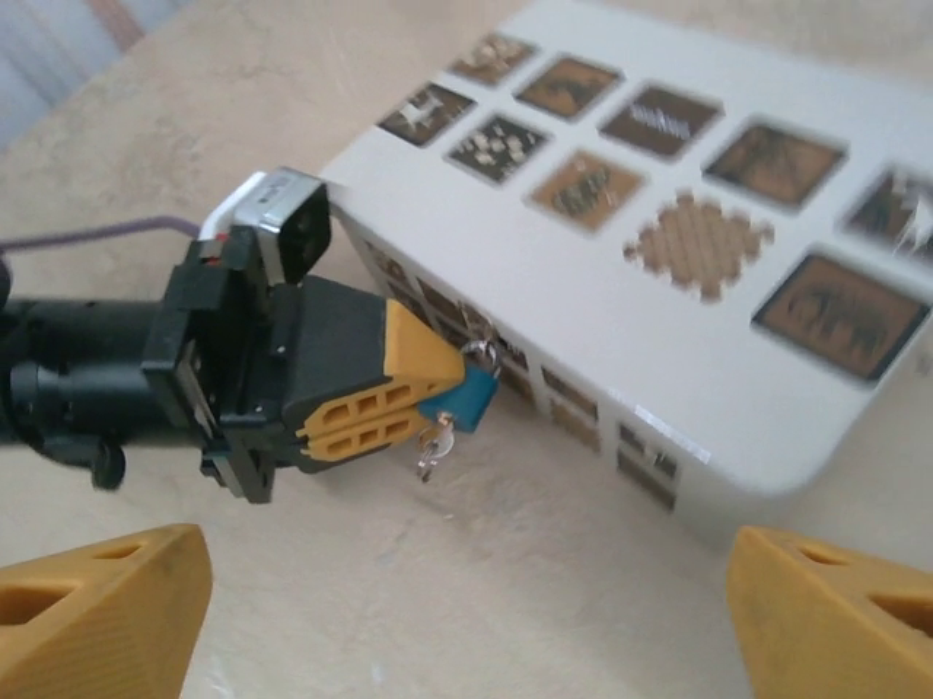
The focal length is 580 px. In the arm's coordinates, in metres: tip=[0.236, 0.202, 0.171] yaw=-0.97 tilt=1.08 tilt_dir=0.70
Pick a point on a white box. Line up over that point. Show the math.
White box: at (674, 382)
Going straight down, the gripper lands at: (551, 661)
Error right in the picture: about 0.052 m
Error up in the picture: about 0.069 m
Picture right, in the arm's axes = (cos(yaw), sin(yaw)) = (cos(-0.97), sin(-0.97)) = (0.565, -0.825)
Picture up, in the arm's axes = (-sin(yaw), cos(yaw)) = (0.825, 0.565)
Move = error right * picture right + error up * picture up = 0.052 * (0.565, -0.825) + 0.069 * (0.825, 0.565) = (0.086, -0.004) m
Target = tip + move = (0.236, 0.202) + (0.086, -0.004) = (0.322, 0.198) m
Length of the move = sqrt(0.086^2 + (-0.004)^2) = 0.086 m
Lined up already (within 0.02 m)? 0.086 >= 0.02, so no
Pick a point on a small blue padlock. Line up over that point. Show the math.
Small blue padlock: at (474, 391)
Going straight down, the gripper lands at: (551, 661)
Error right in the picture: about -0.017 m
Error up in the picture: about 0.087 m
Picture right, in the arm's axes = (cos(yaw), sin(yaw)) = (cos(-0.97), sin(-0.97)) = (0.565, -0.825)
Picture up, in the arm's axes = (-sin(yaw), cos(yaw)) = (0.825, 0.565)
Move = error right * picture right + error up * picture up = -0.017 * (0.565, -0.825) + 0.087 * (0.825, 0.565) = (0.062, 0.063) m
Target = tip + move = (0.236, 0.202) + (0.062, 0.063) = (0.298, 0.265) m
Length of the move = sqrt(0.062^2 + 0.063^2) = 0.088 m
Lined up already (within 0.02 m)? 0.088 >= 0.02, so no
